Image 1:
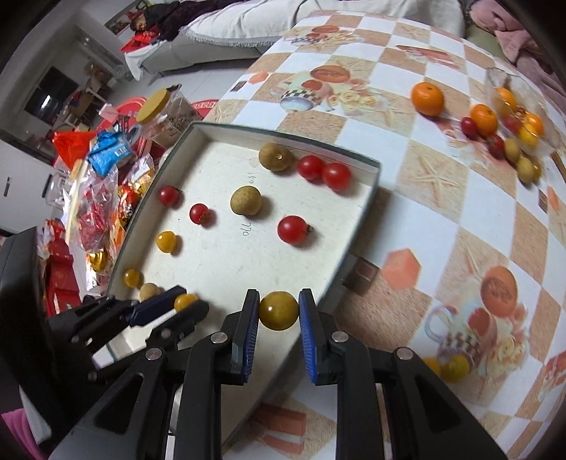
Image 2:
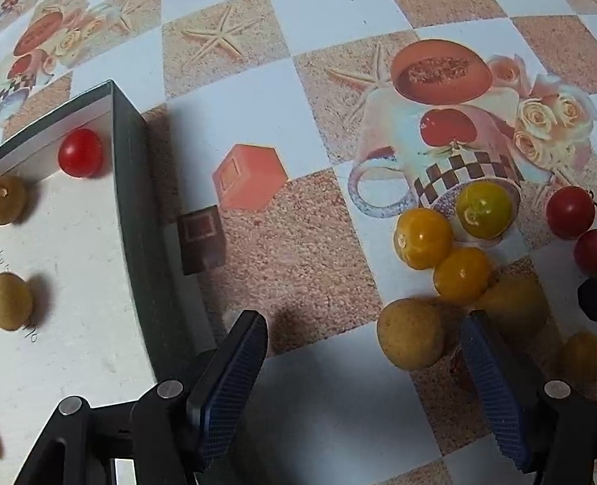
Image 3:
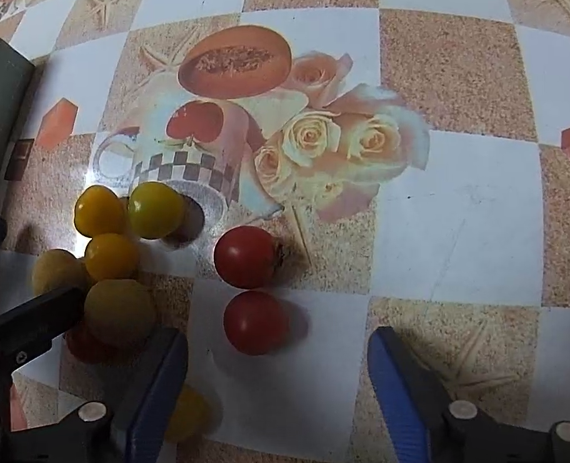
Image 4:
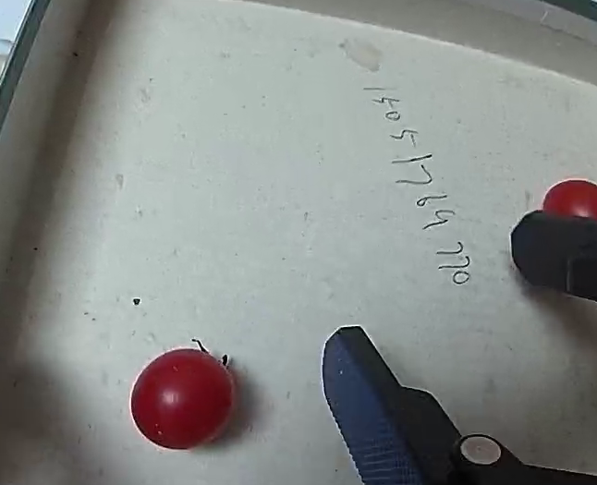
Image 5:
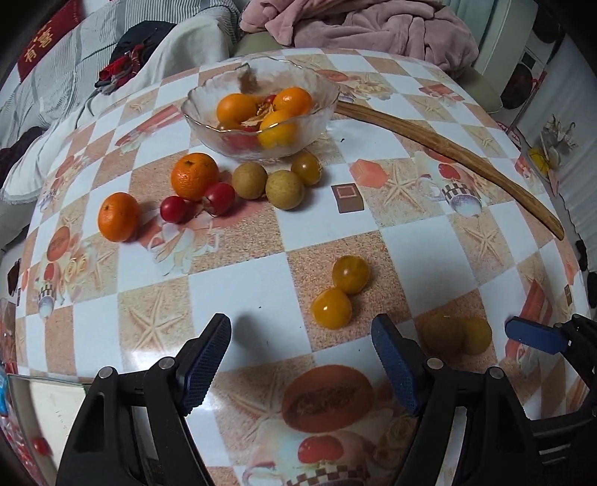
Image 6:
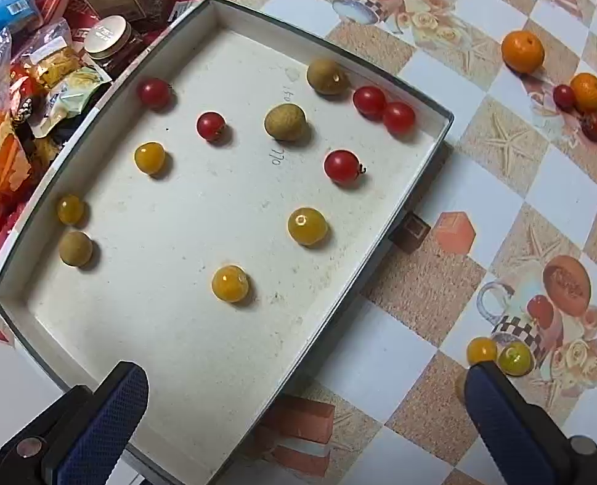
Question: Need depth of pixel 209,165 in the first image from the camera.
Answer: Roughly 22 cm.

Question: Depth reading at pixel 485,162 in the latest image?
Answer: That's 25 cm.

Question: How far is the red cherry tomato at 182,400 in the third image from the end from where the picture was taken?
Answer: The camera is 11 cm from the red cherry tomato at 182,400 in the third image from the end.

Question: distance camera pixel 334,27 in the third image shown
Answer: Roughly 15 cm from the viewpoint.

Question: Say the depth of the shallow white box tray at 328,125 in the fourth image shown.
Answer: Somewhere near 16 cm.

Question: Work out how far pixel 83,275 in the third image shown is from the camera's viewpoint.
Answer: It's about 14 cm away.

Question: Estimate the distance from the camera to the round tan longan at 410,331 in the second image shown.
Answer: 11 cm, roughly.

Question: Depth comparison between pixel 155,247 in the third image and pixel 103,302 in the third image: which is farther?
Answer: Pixel 155,247 in the third image is the farther one.

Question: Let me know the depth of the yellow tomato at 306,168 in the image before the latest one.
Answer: 15 cm from the camera.

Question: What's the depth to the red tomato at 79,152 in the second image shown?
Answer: 14 cm or so.

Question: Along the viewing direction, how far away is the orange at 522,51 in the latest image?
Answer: Estimated at 24 cm.

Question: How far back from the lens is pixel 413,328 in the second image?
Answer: It's 11 cm away.

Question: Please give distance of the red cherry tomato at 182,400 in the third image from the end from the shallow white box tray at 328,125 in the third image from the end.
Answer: I get 9 cm.

